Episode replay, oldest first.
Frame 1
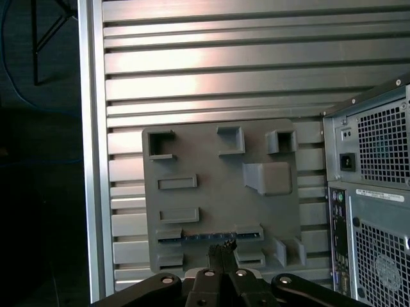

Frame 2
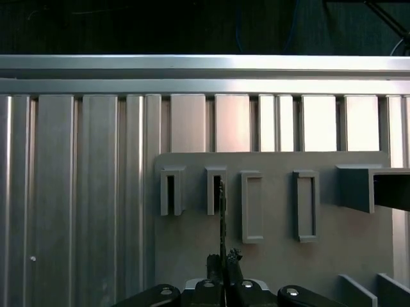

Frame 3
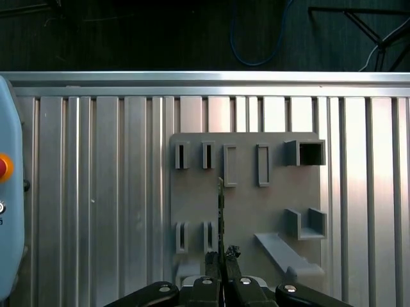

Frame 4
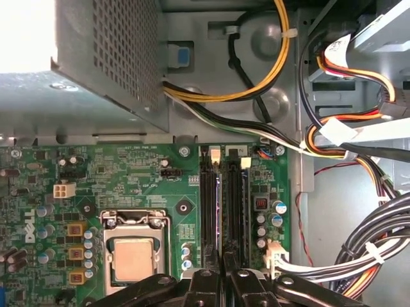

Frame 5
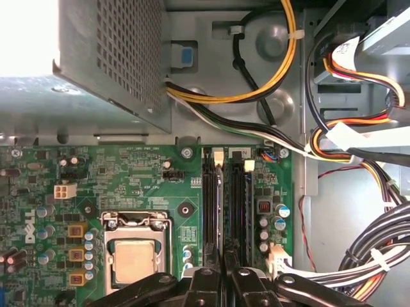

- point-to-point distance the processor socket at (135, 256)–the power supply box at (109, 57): 6.0 inches
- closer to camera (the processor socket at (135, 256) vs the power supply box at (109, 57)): the power supply box
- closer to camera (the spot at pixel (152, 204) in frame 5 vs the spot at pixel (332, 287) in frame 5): the spot at pixel (332, 287) in frame 5
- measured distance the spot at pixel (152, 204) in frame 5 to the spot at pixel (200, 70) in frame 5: 4.4 inches
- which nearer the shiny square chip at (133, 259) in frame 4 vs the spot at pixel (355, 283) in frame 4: the spot at pixel (355, 283) in frame 4
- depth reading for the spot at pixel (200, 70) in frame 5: 8.0 inches
